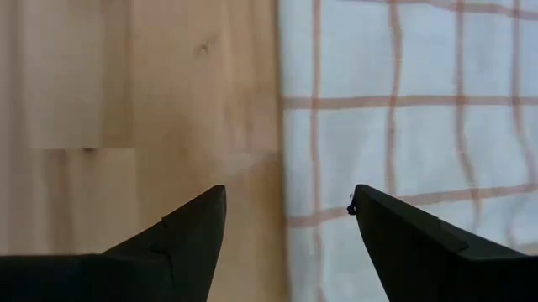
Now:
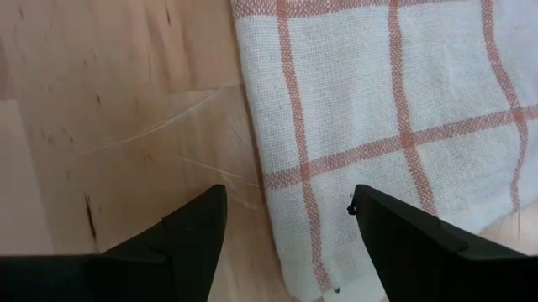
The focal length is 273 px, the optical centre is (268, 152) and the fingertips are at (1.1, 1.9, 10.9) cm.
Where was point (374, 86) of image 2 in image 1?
[370, 162]
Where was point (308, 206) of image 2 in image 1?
[316, 243]
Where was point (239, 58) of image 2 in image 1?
[280, 136]
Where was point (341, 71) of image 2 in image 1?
[349, 150]
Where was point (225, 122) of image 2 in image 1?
[265, 177]
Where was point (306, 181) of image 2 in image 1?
[317, 224]
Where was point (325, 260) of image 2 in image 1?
[325, 285]
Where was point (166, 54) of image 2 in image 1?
[233, 127]
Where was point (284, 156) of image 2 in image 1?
[303, 206]
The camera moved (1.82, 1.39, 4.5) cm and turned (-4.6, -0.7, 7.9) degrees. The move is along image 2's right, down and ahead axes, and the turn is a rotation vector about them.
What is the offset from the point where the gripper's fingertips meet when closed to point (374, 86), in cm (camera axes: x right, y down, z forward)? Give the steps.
Same point in image 1: (370, 162)
Lens distortion: small
Without the rotation = (370, 162) rotated by (4.6, 0.7, -7.9) degrees = (373, 126)
Parallax in y = 126 − 86 = 40 px
Pixels from centre = 126 − 152 = -26 px
Depth = (focal length × move down − pixels from centre × move ahead) ÷ parallax = (273 × 1.39 − (-26) × 4.5) ÷ 40 = (379.47 − (-117)) ÷ 40 = 496.47 ÷ 40 = 12.4 cm
Right of the camera = (x − centre x) × depth ÷ focal length = (374 − 268) × 12.4 ÷ 273 = 4.8 cm
Down from the camera = (y − centre y) × depth ÷ focal length = (86 − 152) × 12.4 ÷ 273 = -3.0 cm
From the fingertips = (right, down, depth) − fingertips = (4.8, -3.0, 12.4) − (1.1, 1.9, 10.9) = (3.7, -4.9, 1.5) cm
Between the fingers? no
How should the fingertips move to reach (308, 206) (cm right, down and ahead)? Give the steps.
Same point in image 1: (316, 243)
Lens distortion: small
Without the rotation = (316, 243) rotated by (4.6, 0.7, -7.9) degrees = (329, 212)
Parallax in x = 329 − 308 = 21 px
Pixels from centre = 329 − 268 = 61 px
Depth = (focal length × move right − pixels from centre × move ahead) ÷ parallax = (273 × 1.82 − 61 × 4.5) ÷ 21 = (496.86 − 274.5) ÷ 21 = 222.36 ÷ 21 = 10.6 cm
Right of the camera = (x − centre x) × depth ÷ focal length = (308 − 268) × 10.6 ÷ 273 = 1.6 cm
Down from the camera = (y − centre y) × depth ÷ focal length = (206 − 152) × 10.6 ÷ 273 = 2.1 cm
From the fingertips = (right, down, depth) − fingertips = (1.6, 2.1, 10.6) − (1.1, 1.9, 10.9) = (0.5, 0.2, -0.3) cm
Between the fingers? yes
